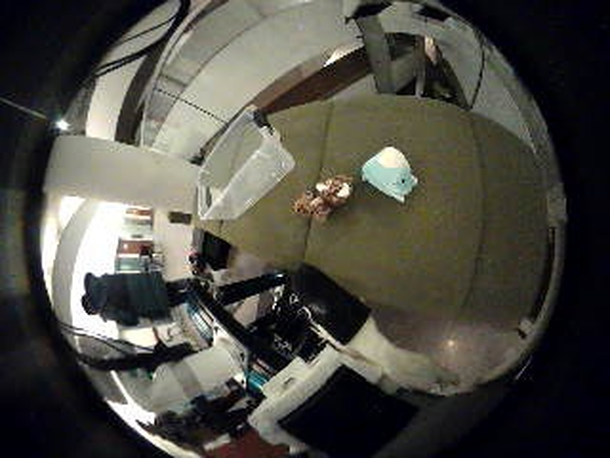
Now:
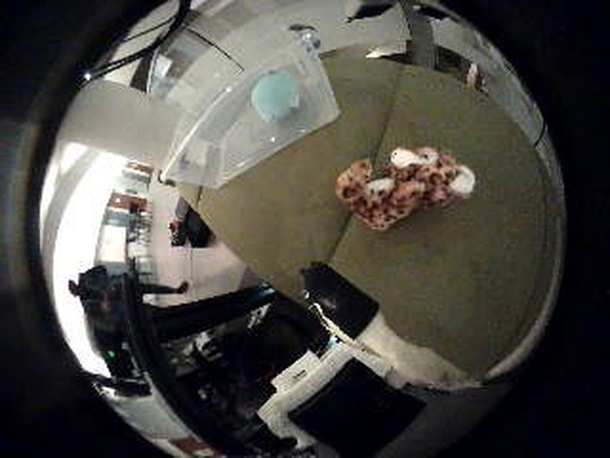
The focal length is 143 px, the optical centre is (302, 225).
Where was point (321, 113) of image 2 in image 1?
[284, 168]
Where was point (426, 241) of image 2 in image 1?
[348, 220]
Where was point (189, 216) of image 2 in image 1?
[206, 246]
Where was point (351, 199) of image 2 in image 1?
[301, 212]
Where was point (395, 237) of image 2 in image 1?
[335, 220]
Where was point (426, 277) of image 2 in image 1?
[354, 239]
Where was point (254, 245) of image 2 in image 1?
[266, 246]
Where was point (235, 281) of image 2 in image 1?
hidden
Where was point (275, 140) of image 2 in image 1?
[265, 186]
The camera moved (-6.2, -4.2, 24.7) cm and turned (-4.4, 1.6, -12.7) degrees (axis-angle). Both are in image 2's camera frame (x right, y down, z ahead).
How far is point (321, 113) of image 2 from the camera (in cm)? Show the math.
Match in image 1: (284, 168)
Lens distortion: too large to triangulate
Depth by eye: about 22.7 cm
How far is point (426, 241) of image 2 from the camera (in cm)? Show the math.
Match in image 1: (348, 220)
Lens distortion: too large to triangulate
Depth by eye: about 17.9 cm
